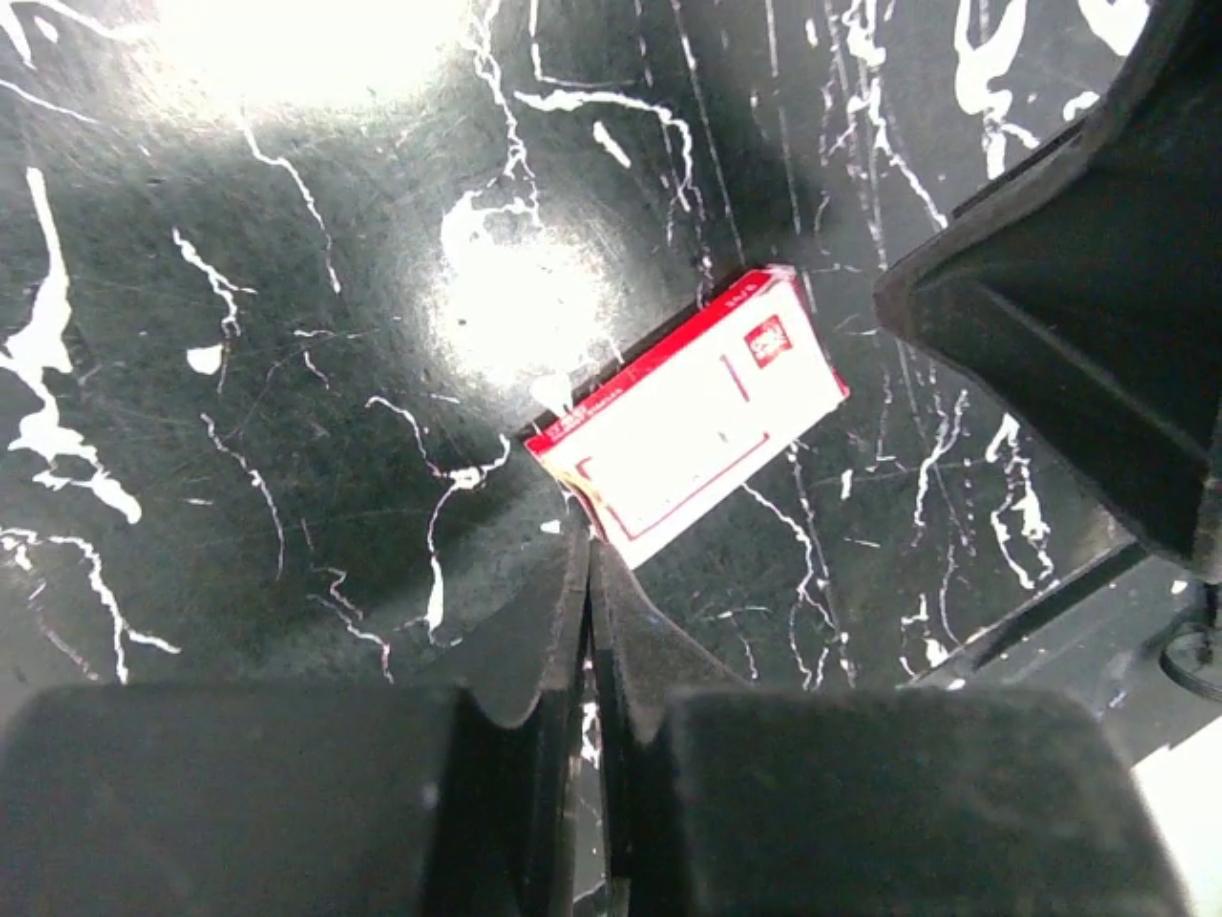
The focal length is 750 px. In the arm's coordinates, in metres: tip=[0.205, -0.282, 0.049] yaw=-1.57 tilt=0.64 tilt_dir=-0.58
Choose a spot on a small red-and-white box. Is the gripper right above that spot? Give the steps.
Small red-and-white box: at (739, 381)
Spot straight below the gripper: (536, 496)
Offset right in the picture ≈ 0.045 m
Offset up in the picture ≈ 0.028 m
Picture right, in the arm's axes = (cos(yaw), sin(yaw)) = (cos(-1.57), sin(-1.57)) = (0.001, -1.000)
Picture up, in the arm's axes = (-sin(yaw), cos(yaw)) = (1.000, 0.001)
Move = offset right × picture right + offset up × picture up = 0.045 × (0.001, -1.000) + 0.028 × (1.000, 0.001) = (0.028, -0.045) m
Target = tip + move = (0.205, -0.282) + (0.028, -0.045) = (0.233, -0.327) m
Length of the move = √(0.028² + (-0.045)²) = 0.053 m
Lined up (within 0.02 m)? 0.053 ≥ 0.02, so no
